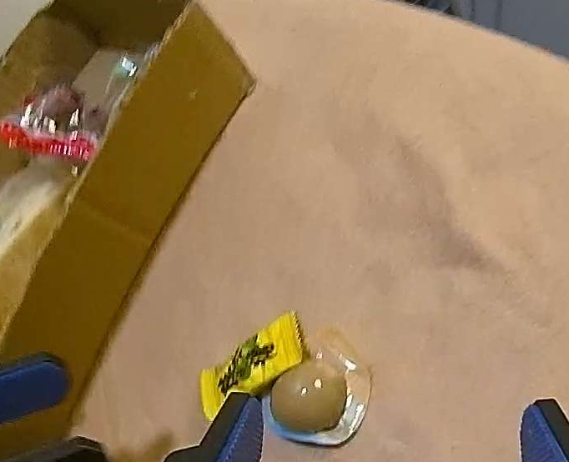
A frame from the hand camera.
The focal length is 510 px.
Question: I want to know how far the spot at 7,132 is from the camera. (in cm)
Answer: 20.9 cm

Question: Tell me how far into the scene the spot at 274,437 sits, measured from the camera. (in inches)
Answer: 7.2 in

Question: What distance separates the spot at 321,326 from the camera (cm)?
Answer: 19.0 cm

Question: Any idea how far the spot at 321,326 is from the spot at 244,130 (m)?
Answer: 0.105 m

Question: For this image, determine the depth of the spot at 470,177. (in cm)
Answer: 18.5 cm

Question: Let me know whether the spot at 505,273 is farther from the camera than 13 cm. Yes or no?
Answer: yes

